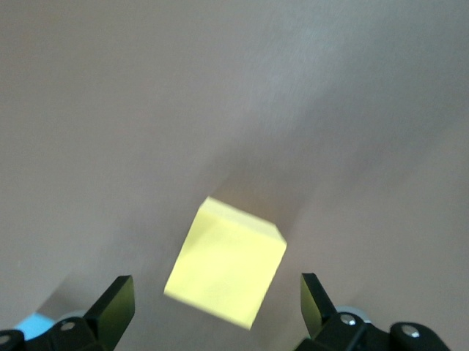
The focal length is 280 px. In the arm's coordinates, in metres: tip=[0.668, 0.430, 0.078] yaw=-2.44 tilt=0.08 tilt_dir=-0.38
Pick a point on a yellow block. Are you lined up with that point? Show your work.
Yellow block: at (233, 248)
Going straight down, the gripper lands at: (220, 266)
Offset right in the image ≈ 0.009 m
Offset up in the image ≈ 0.012 m
Image right, in the arm's axes = (cos(yaw), sin(yaw)) = (cos(-2.44), sin(-2.44)) = (-0.764, -0.645)
Image up, in the arm's axes = (-sin(yaw), cos(yaw)) = (0.645, -0.764)
Move = offset right × image right + offset up × image up = 0.009 × (-0.764, -0.645) + 0.012 × (0.645, -0.764) = (0.001, -0.015) m
Target = tip + move = (0.668, 0.430) + (0.001, -0.015) = (0.669, 0.415) m
Length of the move = √(0.001² + (-0.015)²) = 0.015 m
Lined up (within 0.02 m)? 0.015 < 0.02, so yes
